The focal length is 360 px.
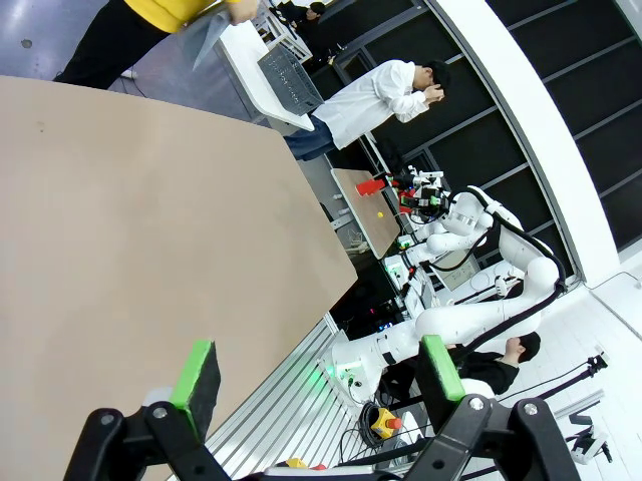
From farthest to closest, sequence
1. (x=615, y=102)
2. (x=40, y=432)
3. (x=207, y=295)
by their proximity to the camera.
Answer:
(x=615, y=102), (x=207, y=295), (x=40, y=432)

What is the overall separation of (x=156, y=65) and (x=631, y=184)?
5.051 meters

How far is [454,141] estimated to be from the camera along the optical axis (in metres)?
3.866

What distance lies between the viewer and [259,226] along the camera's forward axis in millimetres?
808

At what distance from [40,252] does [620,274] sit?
496.3cm

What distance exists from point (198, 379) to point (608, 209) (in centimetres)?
480.1

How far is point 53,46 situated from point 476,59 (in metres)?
3.927

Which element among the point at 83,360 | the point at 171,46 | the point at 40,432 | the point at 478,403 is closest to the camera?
the point at 478,403

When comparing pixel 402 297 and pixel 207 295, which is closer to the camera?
pixel 207 295

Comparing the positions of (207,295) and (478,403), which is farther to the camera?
(207,295)

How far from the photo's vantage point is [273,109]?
1.371 meters

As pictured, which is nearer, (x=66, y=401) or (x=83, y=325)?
(x=66, y=401)

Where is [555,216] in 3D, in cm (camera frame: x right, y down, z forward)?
(279.4, -34.8, 369.1)

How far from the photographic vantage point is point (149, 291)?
1.519ft

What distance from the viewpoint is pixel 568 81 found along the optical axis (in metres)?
3.133

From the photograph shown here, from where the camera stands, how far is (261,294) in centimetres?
69.4

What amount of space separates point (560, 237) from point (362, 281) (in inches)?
120.85

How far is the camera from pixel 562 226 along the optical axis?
144.70 inches

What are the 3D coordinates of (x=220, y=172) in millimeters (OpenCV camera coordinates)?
(-219, -161, 768)

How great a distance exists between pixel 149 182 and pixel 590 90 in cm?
453.1

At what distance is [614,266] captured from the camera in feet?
11.374

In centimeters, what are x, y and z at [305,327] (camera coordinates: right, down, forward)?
(-3.1, 17.6, 77.9)

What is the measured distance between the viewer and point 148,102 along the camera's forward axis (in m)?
0.636
